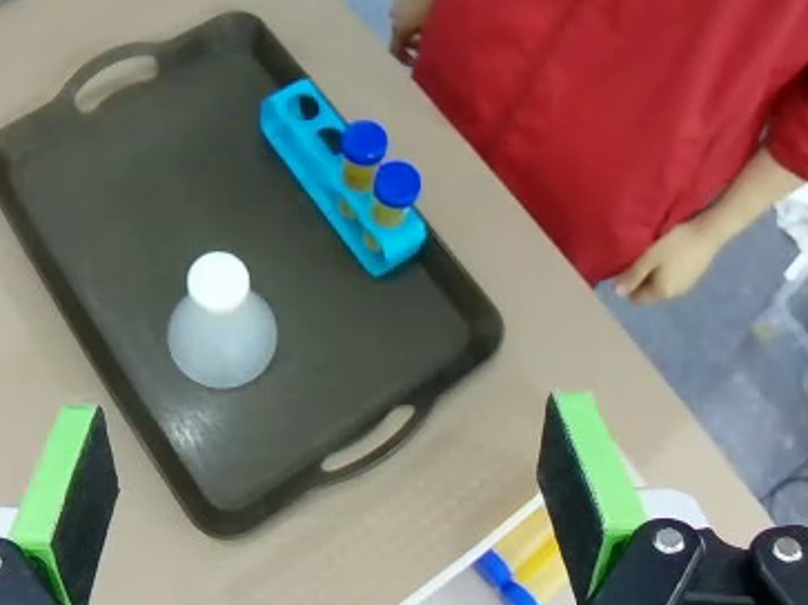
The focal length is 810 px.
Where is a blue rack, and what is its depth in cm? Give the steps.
Position in the image: (301, 123)
Opposite edges: (274, 94), (407, 259)
Span in the image = √((407 − 274)² + (259 − 94)²) = 212 px
True span ≈ 17.2 cm
Depth = focal length × true span ÷ span in the image = 810 × 17.2 ÷ 212 = 65.7 cm
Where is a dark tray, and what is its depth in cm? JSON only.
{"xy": [114, 194], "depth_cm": 67.1}
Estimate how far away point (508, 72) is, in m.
0.71
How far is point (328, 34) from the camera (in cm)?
76.8
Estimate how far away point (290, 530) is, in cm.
56.7
